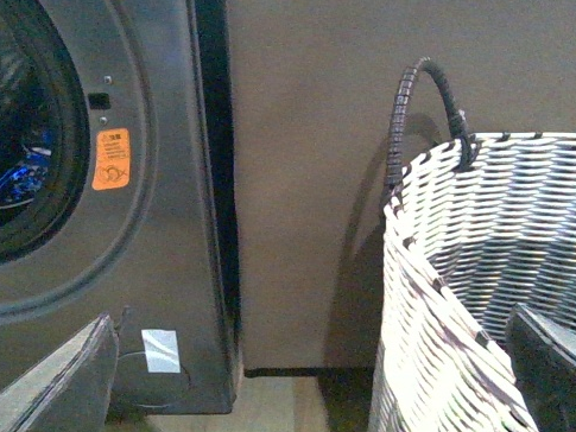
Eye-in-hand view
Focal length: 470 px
Input: Which sits closer to the camera, the flat grey-brown panel seen at <358, 67> or the black ribbed handle seen at <399, 121>, in this frame? Format: JSON
Output: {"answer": "black ribbed handle"}
Input: I'm trying to figure out if pixel <508, 245> or pixel <476, 340> is closer to the camera. Which? Format: JSON
Output: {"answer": "pixel <476, 340>"}
Input: Give an estimate of the distance between the black ribbed handle seen at <399, 121> and the flat grey-brown panel seen at <358, 67>. Answer in centimeters. Format: JSON
Output: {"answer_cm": 12.8}
Input: Would you say pixel <559, 340> or pixel <407, 96> is farther from the camera? Format: JSON
Output: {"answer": "pixel <407, 96>"}
Input: How far is pixel <295, 205> from where the picture was taken in centimeters? Format: JSON
Output: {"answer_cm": 50.6}
